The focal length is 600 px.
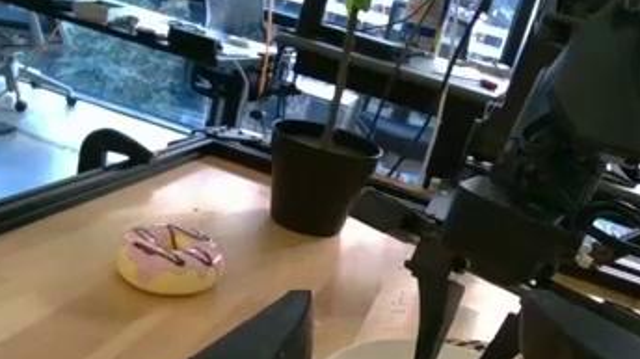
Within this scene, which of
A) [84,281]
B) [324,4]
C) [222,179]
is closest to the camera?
[84,281]

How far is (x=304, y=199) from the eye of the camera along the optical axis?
1.898 feet

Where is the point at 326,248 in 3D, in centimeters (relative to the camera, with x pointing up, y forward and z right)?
(-6.7, 58.3, 0.7)

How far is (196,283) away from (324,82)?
0.705 m

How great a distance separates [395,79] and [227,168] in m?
0.406

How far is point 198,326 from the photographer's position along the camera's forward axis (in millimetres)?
403

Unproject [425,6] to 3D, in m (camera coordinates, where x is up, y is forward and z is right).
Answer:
(0.355, 1.253, 0.218)

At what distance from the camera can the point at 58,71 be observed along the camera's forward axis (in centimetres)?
357.1

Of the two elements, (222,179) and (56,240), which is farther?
(222,179)

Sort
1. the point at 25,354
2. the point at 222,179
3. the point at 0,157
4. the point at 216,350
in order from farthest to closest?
the point at 0,157 > the point at 222,179 > the point at 25,354 > the point at 216,350

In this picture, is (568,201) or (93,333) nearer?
(568,201)

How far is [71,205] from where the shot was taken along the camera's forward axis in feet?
1.741

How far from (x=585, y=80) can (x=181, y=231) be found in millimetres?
325

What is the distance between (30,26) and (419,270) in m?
3.461

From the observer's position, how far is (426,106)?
3.441ft

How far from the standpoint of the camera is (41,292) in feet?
1.300

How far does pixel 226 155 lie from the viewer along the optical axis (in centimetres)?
77.8

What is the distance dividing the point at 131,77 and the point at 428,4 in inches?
100.99

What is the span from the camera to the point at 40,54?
3.564m

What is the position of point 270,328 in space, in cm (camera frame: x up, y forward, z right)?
(-2.1, 8.6, -0.7)

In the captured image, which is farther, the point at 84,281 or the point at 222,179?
the point at 222,179

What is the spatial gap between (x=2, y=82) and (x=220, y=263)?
140.39 inches

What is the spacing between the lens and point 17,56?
3.460 m
